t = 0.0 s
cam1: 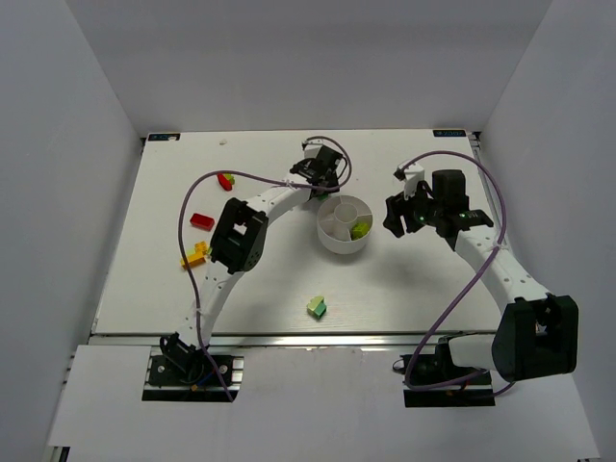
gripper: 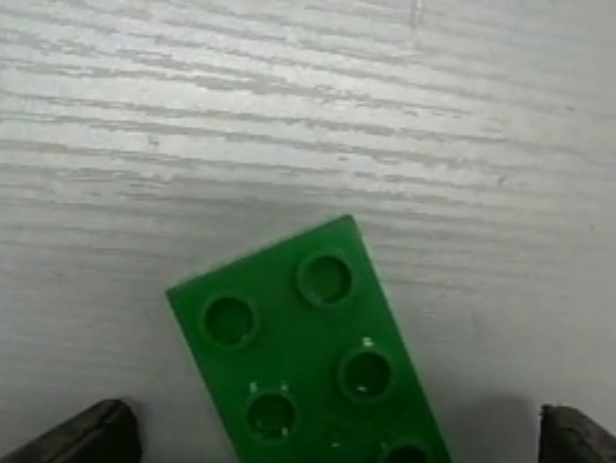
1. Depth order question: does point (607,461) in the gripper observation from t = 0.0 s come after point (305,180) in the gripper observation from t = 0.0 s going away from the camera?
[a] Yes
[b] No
b
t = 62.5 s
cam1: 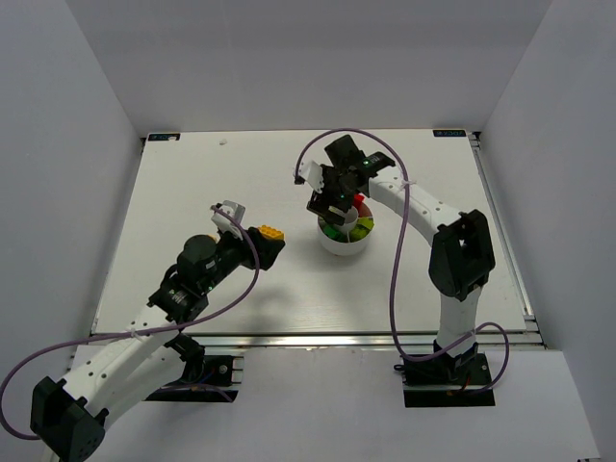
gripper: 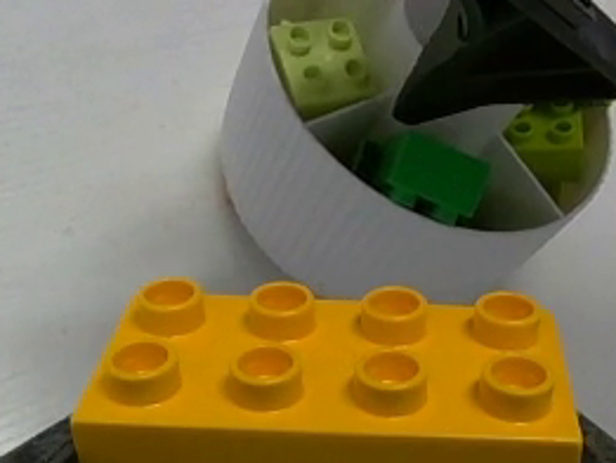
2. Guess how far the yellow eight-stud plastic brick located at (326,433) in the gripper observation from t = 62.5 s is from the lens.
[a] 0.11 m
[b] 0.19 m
a
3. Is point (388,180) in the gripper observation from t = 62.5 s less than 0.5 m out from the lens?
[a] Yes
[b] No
a
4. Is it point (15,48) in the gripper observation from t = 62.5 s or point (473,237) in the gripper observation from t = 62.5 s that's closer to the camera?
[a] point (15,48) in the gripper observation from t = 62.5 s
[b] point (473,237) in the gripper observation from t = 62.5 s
b
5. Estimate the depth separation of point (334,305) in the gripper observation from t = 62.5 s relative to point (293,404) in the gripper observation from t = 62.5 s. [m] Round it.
0.02 m.
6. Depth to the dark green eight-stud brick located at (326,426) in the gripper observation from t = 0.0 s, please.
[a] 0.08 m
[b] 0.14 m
b
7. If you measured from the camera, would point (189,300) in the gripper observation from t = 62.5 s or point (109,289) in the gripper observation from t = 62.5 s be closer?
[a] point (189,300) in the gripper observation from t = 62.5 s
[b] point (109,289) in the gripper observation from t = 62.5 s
a
